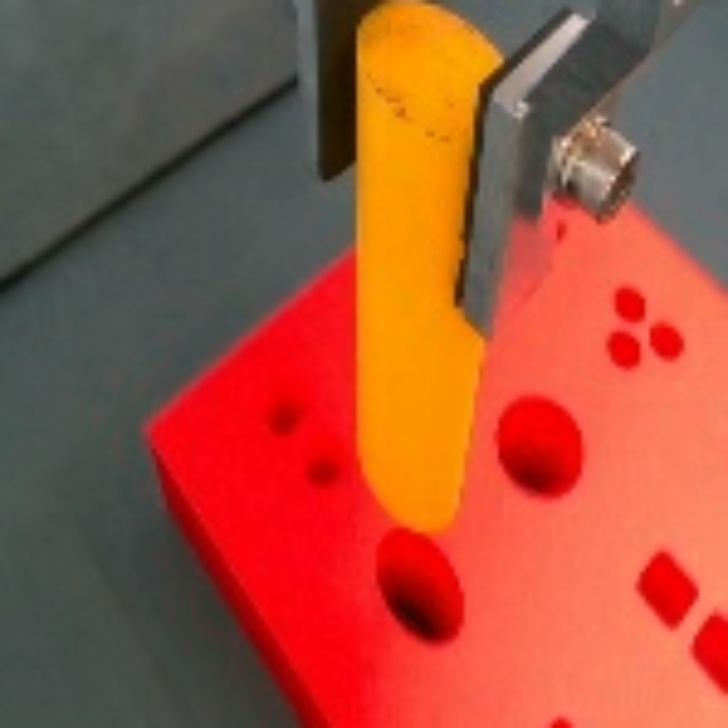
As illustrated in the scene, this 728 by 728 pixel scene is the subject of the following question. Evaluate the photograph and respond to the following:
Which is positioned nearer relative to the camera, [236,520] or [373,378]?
[373,378]

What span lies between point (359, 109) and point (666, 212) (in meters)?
0.340

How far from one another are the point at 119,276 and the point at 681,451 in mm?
280

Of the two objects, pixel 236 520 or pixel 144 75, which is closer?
pixel 236 520

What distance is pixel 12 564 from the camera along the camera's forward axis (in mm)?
331

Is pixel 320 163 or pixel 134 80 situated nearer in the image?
pixel 320 163

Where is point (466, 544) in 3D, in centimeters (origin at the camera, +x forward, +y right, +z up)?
(28.9, 3.9, -5.1)

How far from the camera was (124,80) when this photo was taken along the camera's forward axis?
0.412 m

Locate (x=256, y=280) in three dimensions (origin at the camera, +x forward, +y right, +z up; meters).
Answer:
(0.404, -0.056, 0.033)

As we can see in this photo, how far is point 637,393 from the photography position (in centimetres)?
32.1

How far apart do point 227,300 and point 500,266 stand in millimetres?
284

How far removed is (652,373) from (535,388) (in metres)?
0.052

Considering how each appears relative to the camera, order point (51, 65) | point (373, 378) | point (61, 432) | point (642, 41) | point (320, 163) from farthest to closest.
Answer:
point (51, 65)
point (61, 432)
point (373, 378)
point (320, 163)
point (642, 41)

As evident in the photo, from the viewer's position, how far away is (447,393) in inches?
6.86

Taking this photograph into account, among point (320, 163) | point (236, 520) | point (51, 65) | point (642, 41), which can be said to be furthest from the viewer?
point (51, 65)

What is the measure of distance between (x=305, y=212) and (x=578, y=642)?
0.764 feet

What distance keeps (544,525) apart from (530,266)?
17.4 cm

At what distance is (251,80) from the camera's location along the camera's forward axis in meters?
0.451

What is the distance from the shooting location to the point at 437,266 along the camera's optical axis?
14.9cm

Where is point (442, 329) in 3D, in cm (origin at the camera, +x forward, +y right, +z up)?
(16.0, 1.6, 0.5)

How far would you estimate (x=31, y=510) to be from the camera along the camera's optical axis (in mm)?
342

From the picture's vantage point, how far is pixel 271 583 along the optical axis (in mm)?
279

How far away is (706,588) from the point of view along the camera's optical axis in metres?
0.284
